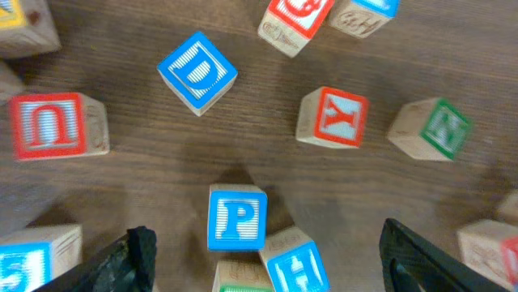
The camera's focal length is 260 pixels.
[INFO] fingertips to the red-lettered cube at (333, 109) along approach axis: 7.5 centimetres
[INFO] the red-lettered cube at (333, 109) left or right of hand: Right
